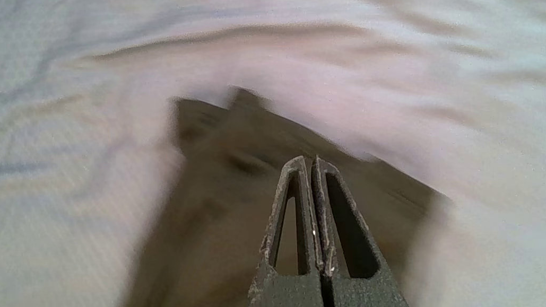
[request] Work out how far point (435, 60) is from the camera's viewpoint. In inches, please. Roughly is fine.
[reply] 15 inches.
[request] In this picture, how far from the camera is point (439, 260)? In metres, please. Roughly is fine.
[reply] 0.35 metres.
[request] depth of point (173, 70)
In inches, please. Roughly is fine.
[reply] 13 inches.
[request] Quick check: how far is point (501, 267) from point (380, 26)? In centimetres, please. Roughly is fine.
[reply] 29 centimetres.
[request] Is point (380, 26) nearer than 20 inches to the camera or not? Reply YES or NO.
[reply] YES.
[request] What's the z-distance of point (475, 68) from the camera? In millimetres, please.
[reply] 373 millimetres.
